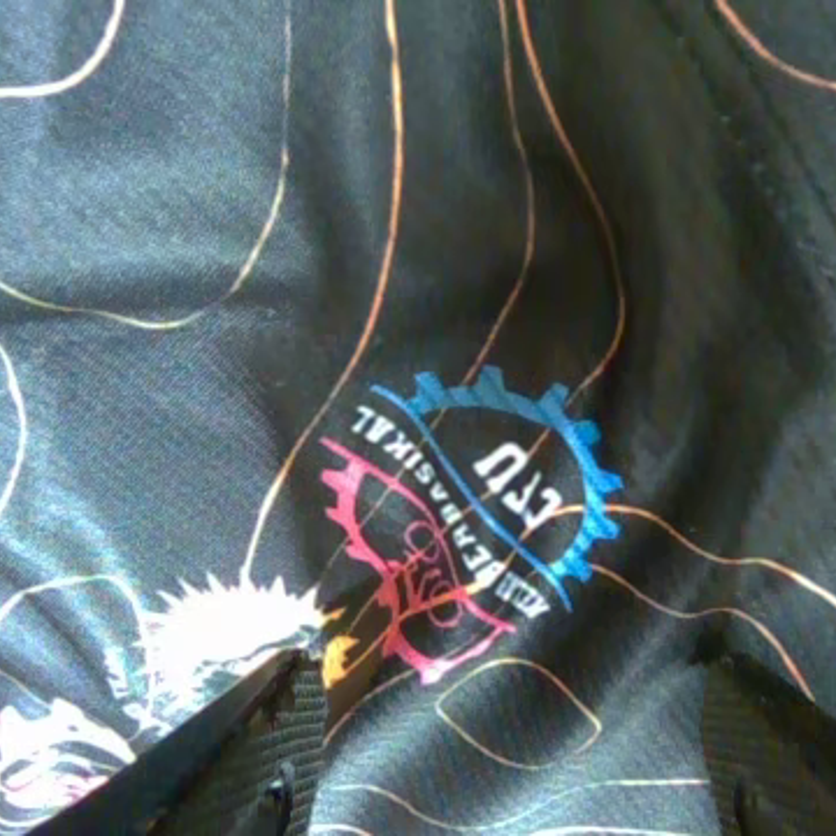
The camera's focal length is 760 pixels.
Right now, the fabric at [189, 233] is 6.6 centimetres from the gripper tips.
